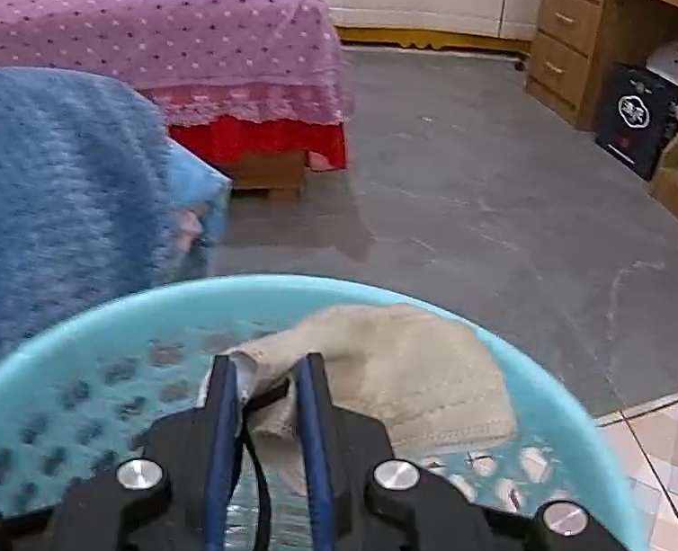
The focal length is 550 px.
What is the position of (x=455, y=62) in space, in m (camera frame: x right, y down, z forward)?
(0.542, -0.936, 2.318)

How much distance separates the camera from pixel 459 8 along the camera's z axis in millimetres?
2368

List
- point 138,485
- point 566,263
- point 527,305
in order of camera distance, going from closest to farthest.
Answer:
point 138,485 < point 527,305 < point 566,263

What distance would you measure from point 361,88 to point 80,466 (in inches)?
73.31

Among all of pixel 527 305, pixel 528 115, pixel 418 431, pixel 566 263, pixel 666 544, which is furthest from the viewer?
pixel 528 115

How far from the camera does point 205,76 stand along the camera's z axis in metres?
0.964

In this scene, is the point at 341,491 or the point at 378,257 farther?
the point at 378,257

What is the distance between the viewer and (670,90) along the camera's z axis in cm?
145.3

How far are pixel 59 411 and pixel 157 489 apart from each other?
6.44 inches

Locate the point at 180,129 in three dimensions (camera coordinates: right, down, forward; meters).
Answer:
(-0.306, -0.283, 1.020)

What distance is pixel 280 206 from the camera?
124.9 cm

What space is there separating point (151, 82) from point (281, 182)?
1.192 feet

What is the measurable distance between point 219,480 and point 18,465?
161 millimetres

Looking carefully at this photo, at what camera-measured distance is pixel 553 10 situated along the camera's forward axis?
182.7 cm

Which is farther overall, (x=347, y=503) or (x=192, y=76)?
(x=192, y=76)

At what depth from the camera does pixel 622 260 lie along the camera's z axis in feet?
3.962

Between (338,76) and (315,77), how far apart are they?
4.6 centimetres

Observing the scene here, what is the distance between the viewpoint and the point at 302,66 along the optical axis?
38.78 inches

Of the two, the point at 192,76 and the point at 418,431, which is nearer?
the point at 418,431

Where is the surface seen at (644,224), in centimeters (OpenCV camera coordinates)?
(84.3, -12.0, 135.2)

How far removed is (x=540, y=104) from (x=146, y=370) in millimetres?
2107

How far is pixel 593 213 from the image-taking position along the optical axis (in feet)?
4.484

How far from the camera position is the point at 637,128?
157.0 cm
